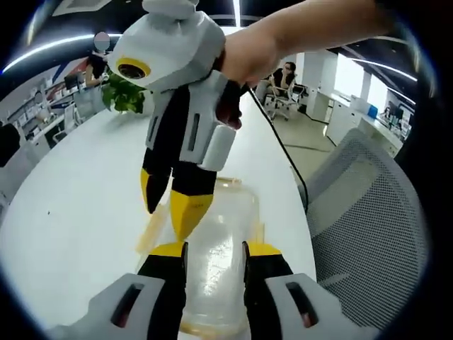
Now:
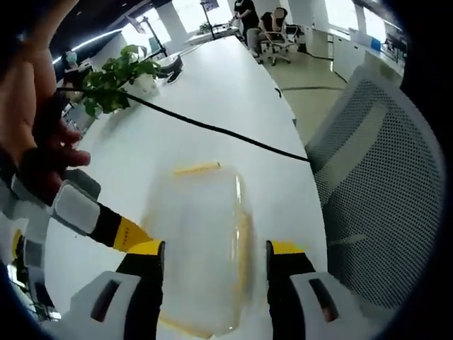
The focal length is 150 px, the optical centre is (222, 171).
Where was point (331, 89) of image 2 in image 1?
[319, 151]
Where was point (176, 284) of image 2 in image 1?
hidden
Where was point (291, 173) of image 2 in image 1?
[287, 203]
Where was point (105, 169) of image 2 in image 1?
[103, 159]
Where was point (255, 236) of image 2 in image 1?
hidden
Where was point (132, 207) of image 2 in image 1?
[129, 202]
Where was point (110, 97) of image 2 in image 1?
[130, 95]
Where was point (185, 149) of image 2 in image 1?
hidden
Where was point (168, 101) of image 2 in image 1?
hidden
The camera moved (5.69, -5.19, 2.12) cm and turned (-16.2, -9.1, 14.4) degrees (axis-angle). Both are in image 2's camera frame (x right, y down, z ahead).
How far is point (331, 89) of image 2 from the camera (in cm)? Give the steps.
Same point in image 1: (319, 151)
Lens distortion: too large to triangulate
Depth: about 146.3 cm
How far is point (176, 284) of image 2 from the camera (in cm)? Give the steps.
Same point in image 1: hidden, so can't triangulate
Depth: about 16.6 cm
